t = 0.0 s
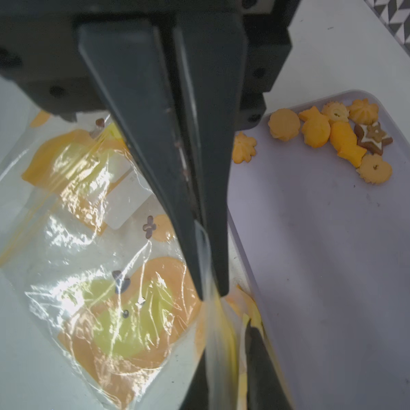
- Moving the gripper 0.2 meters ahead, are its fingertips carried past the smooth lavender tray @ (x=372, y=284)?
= Yes.
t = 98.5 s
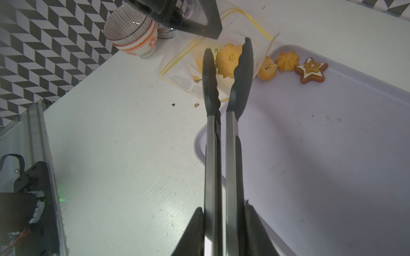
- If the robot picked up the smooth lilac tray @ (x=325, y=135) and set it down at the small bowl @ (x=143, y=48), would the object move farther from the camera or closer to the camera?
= farther
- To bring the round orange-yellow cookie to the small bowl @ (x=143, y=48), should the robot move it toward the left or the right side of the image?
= left
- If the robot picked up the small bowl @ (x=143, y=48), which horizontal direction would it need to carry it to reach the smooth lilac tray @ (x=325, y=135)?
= right
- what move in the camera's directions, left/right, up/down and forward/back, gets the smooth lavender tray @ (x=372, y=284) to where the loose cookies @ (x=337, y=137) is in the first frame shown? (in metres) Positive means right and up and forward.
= -0.012, +0.171, +0.052
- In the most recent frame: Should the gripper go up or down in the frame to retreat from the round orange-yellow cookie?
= down
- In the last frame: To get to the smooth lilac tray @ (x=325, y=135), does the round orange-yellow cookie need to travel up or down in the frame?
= down
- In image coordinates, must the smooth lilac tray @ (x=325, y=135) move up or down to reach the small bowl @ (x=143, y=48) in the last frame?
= up
